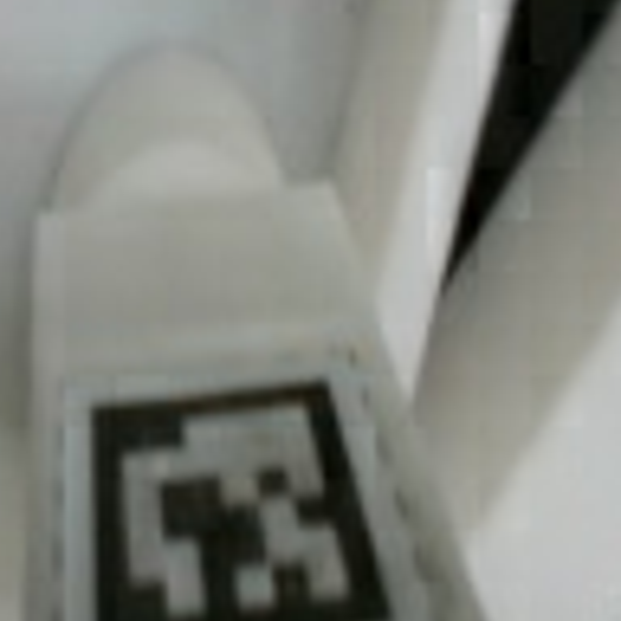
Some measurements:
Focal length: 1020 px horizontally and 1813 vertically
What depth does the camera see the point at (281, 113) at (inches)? 5.3 in, roughly.
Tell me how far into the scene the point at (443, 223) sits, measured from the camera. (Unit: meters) Roughly 0.112 m from the viewpoint.
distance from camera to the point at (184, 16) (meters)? The point at (184, 16) sits about 0.128 m away.
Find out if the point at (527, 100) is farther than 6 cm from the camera yes
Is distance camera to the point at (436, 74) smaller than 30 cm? yes
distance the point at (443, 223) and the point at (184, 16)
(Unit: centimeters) I'd say 3.7 cm.
